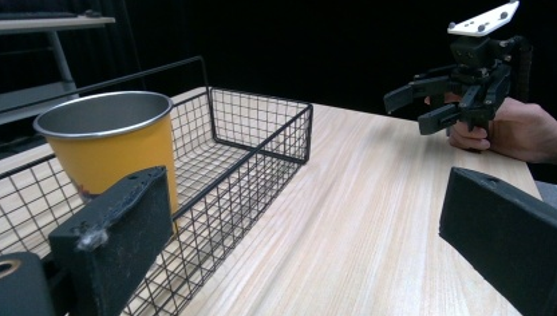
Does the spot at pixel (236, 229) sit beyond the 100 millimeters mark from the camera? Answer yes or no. Yes
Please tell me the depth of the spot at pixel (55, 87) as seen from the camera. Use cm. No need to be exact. Its depth is about 170 centimeters.
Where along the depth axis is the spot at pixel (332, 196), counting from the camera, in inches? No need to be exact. Close to 12 inches.
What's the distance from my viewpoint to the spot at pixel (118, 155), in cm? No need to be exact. 18 centimeters.
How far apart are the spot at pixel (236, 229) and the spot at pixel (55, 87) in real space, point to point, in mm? Just about 1974 millimeters.
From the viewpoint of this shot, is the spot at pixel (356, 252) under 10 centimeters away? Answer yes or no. No
